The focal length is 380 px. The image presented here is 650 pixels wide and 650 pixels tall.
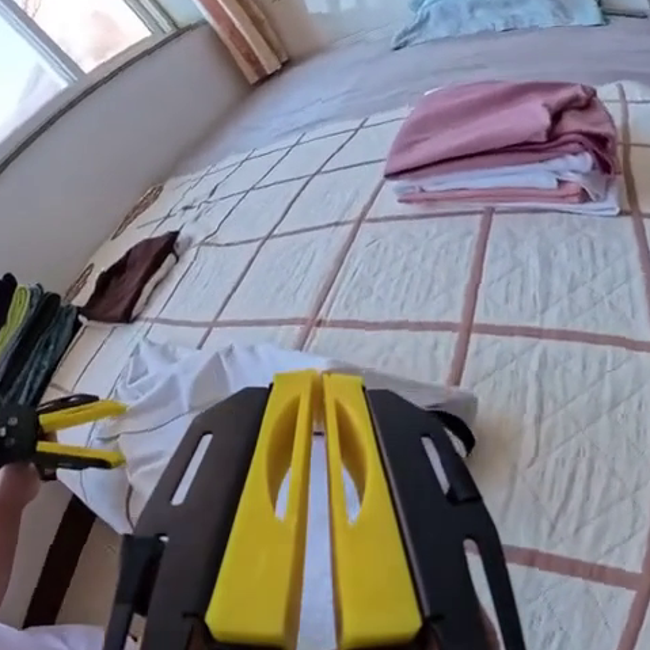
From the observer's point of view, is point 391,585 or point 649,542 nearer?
point 391,585

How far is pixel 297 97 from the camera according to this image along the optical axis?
1682 millimetres

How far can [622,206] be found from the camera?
0.47 m

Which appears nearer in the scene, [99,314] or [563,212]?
[563,212]

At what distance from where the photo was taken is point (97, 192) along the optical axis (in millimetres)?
1676

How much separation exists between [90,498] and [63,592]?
1.67 metres

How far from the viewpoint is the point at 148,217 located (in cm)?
149.6

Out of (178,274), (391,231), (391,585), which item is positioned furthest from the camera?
(178,274)

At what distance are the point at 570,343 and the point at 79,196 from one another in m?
2.01

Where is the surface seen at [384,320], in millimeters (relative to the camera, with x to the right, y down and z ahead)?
(80, -7, 517)

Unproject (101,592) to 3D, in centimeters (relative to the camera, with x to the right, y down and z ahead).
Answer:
(-115.8, 125.7, 137.3)

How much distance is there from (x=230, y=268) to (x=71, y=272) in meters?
1.25

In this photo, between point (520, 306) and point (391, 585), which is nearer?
point (391, 585)

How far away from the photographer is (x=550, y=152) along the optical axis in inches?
18.39

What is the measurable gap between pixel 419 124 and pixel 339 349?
1.390 feet

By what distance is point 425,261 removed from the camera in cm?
56.2

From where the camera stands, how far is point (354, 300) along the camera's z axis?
57.2 cm

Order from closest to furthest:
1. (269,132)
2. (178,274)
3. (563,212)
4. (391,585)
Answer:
(391,585)
(563,212)
(178,274)
(269,132)

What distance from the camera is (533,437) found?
12.82 inches

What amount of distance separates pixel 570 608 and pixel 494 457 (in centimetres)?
15.9

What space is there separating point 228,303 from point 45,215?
1418mm

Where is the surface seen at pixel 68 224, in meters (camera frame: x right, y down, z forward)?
(-1.186, -0.542, 1.575)

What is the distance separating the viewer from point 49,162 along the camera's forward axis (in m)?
1.48
